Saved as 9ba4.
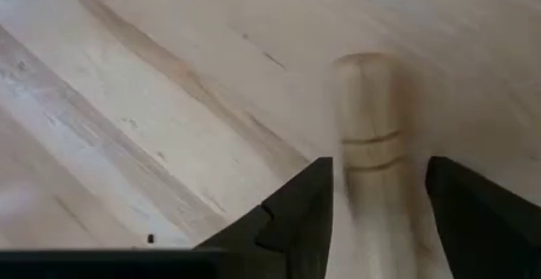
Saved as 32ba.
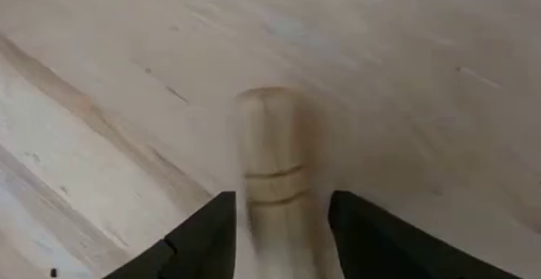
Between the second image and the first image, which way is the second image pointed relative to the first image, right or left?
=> right
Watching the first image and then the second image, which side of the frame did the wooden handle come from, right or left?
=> right
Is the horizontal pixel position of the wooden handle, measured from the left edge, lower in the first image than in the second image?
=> no
